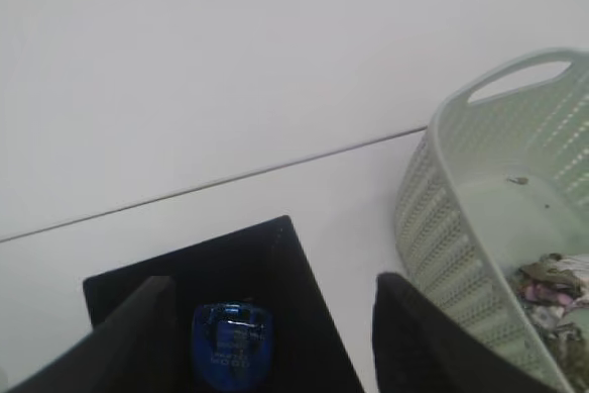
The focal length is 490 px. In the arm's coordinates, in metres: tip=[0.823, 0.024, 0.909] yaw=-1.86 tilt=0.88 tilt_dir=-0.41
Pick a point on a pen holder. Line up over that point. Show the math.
Pen holder: at (318, 357)
Spot straight below the gripper: (225, 383)
Gap right in the image ≈ 0.022 m
Gap up in the image ≈ -0.003 m
Image right, in the arm's axes = (cos(yaw), sin(yaw)) = (cos(-1.86), sin(-1.86)) = (-0.285, -0.958)
Image up, in the arm's axes = (-sin(yaw), cos(yaw)) = (0.958, -0.285)
Move = gap right × image right + gap up × image up = 0.022 × (-0.285, -0.958) + (-0.003) × (0.958, -0.285) = (-0.009, -0.020) m
Goal = tip + move = (0.823, 0.024) + (-0.009, -0.020) = (0.814, 0.004) m
Distance to move = √((-0.009)² + (-0.020)²) = 0.022 m
Already lined up (within 0.02 m)? 0.022 ≥ 0.02, so no
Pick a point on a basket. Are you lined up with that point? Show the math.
Basket: at (467, 215)
Spot straight below the gripper: (225, 383)
Gap right in the image ≈ 0.087 m
Gap up in the image ≈ 0.055 m
Image right, in the arm's axes = (cos(yaw), sin(yaw)) = (cos(-1.86), sin(-1.86)) = (-0.285, -0.958)
Image up, in the arm's axes = (-sin(yaw), cos(yaw)) = (0.958, -0.285)
Move = gap right × image right + gap up × image up = 0.087 × (-0.285, -0.958) + 0.055 × (0.958, -0.285) = (0.028, -0.099) m
Goal = tip + move = (0.823, 0.024) + (0.028, -0.099) = (0.851, -0.075) m
Distance to move = √(0.028² + (-0.099)²) = 0.103 m
Lined up (within 0.02 m)? 0.103 ≥ 0.02, so no
